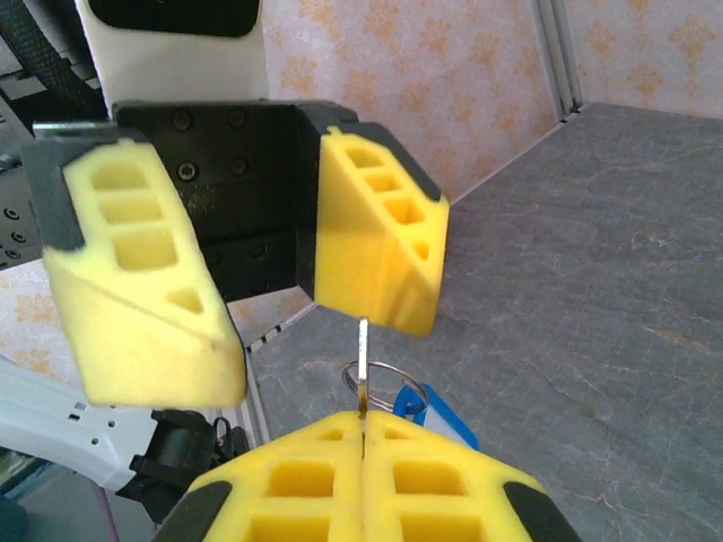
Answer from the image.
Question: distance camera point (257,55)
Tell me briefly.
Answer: 13.5 cm, roughly.

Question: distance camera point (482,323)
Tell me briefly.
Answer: 51.5 cm, roughly.

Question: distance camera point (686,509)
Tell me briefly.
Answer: 31.0 cm, roughly.

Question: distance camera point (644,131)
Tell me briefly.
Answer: 62.5 cm, roughly.

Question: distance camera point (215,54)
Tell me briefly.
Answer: 12.8 cm, roughly.

